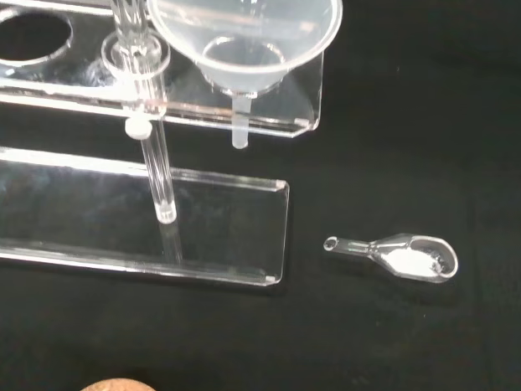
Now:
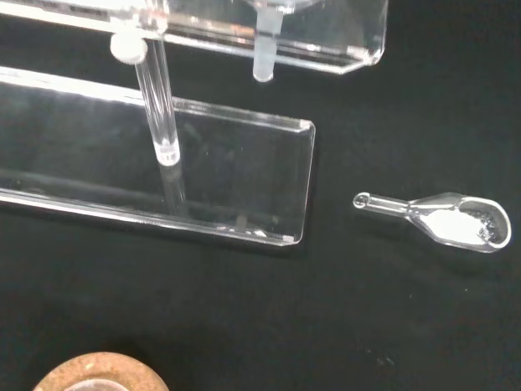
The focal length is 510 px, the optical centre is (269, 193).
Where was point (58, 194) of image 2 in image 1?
[74, 252]
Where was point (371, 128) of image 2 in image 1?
[336, 184]
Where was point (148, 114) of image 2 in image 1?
[150, 180]
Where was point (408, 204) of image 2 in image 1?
[369, 245]
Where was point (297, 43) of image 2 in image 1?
[261, 118]
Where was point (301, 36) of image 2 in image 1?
[263, 113]
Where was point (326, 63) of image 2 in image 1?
[281, 130]
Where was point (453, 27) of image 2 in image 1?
[399, 100]
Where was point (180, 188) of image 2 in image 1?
[177, 242]
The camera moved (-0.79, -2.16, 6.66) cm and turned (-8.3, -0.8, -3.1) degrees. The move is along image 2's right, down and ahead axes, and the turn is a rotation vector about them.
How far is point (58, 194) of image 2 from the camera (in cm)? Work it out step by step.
Match in image 1: (74, 252)
Lens distortion: small
Without the rotation = (74, 252) rotated by (8.3, 0.8, 3.1) degrees = (82, 167)
Parallax in y = 167 − 194 = -27 px
Pixels from centre = 167 − 193 = -26 px
Depth = (focal length × move down − pixels from centre × move ahead) ÷ parallax = (510 × (-2.16) − (-26) × 6.66) ÷ (-27) = (-1101.6 − (-173.16)) ÷ (-27) = -928.44 ÷ (-27) = 34.4 cm
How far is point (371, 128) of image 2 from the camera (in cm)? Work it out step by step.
Match in image 1: (336, 184)
Lens distortion: small
Without the rotation = (336, 184) rotated by (8.3, 0.8, 3.1) degrees = (347, 113)
Parallax in x = 347 − 371 = -24 px
Pixels from centre = 347 − 269 = 78 px
Depth = (focal length × move right − pixels from centre × move ahead) ÷ parallax = (510 × (-0.79) − 78 × 6.66) ÷ (-24) = (-402.9 − 519.48) ÷ (-24) = -922.38 ÷ (-24) = 38.4 cm
